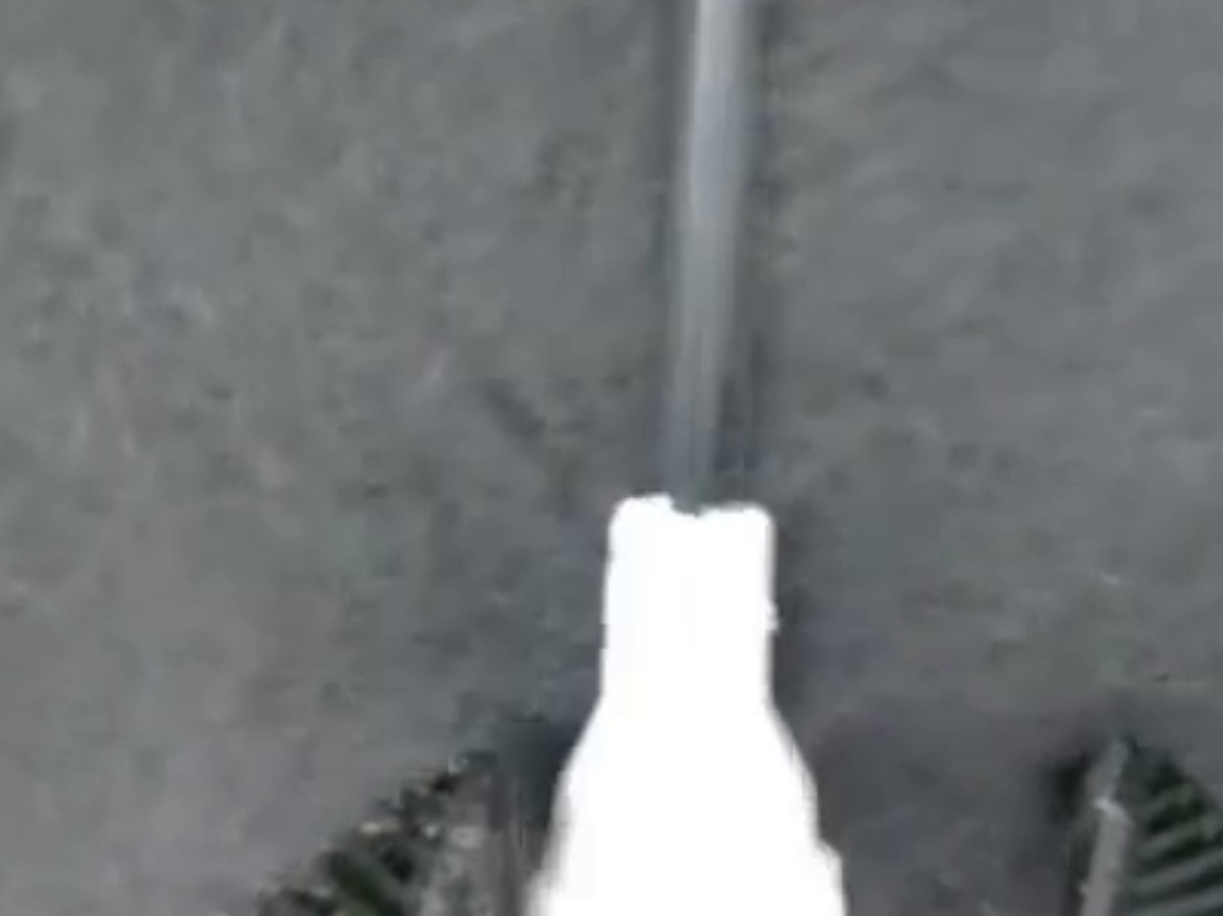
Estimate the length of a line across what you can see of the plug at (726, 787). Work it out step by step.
Real size ≈ 2.2 cm
Opposite edges: (573, 754), (816, 807)
Size in the image = √((816 - 573)² + (807 - 754)²) = 249 px
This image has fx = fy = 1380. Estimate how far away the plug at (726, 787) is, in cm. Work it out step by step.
Distance from the camera = focal length · real size / size in the image = 1380 · 2.2 / 249 = 12.2 cm
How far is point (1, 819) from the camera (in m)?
0.145
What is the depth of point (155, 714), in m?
0.136
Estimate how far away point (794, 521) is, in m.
0.117
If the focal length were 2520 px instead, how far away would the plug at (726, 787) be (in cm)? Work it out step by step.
Distance from the camera = focal length · real size / size in the image = 2520 · 2.2 / 249 = 22.3 cm
